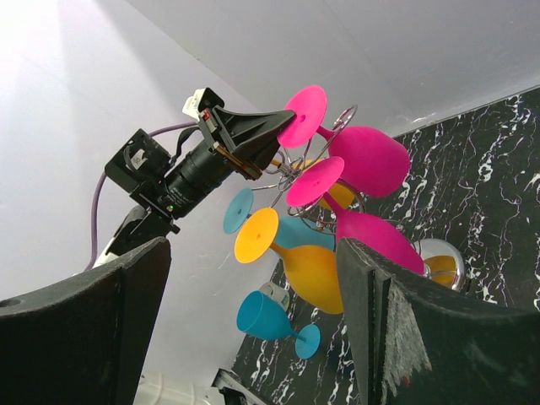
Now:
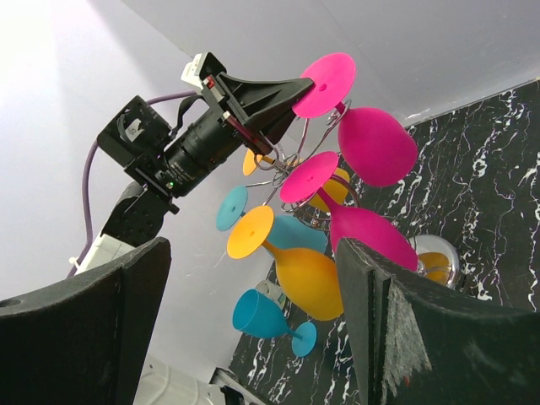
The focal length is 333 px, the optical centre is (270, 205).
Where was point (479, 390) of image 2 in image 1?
on the gripper
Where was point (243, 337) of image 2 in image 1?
[246, 339]
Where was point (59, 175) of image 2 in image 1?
[66, 175]
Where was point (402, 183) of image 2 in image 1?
[407, 187]
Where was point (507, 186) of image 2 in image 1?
[513, 190]
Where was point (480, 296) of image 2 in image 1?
[485, 300]
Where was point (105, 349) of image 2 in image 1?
on the gripper
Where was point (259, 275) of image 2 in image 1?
[263, 277]
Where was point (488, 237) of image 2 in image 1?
[493, 242]
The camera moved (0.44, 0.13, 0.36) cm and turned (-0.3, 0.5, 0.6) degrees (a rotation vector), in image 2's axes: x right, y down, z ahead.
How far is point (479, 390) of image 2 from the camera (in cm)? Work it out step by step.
Same point in image 1: it moves with the camera, so can't triangulate
Depth ≈ 5.6 cm
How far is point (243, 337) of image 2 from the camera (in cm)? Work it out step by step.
Same point in image 1: (246, 339)
Lens distortion: small
Corrected for the turn = (246, 339) rotated by (0.3, -0.5, -0.6) degrees = (245, 337)
Shift in x = 245 − 243 = 2 px, too small to triangulate
Depth ≈ 90.0 cm
